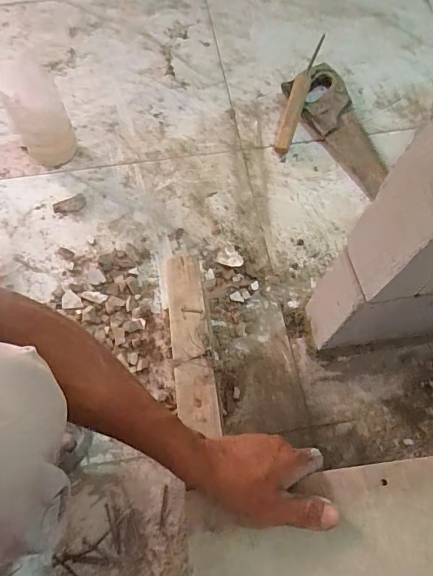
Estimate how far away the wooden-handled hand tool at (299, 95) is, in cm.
81.4
